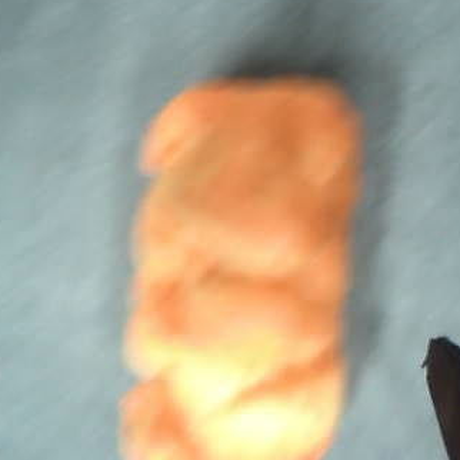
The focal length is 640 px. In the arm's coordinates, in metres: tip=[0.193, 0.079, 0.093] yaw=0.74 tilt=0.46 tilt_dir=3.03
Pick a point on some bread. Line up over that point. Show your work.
Bread: at (239, 296)
Spot straight below the gripper: (261, 318)
Error right in the image ≈ -0.006 m
Error up in the image ≈ 0.005 m
Image right, in the arm's axes = (cos(yaw), sin(yaw)) = (cos(0.74), sin(0.74)) = (0.738, 0.674)
Image up, in the arm's axes = (-sin(yaw), cos(yaw)) = (-0.674, 0.738)
Move = error right · image right + error up · image up = -0.006 · (0.738, 0.674) + 0.005 · (-0.674, 0.738) = (-0.008, 0.000) m
Target = tip + move = (0.193, 0.079) + (-0.008, 0.000) = (0.185, 0.079) m
Distance to move = √((-0.008)² + 0.000²) = 0.008 m
Lined up before the move (within 0.02 m)? 0.008 < 0.02, so yes
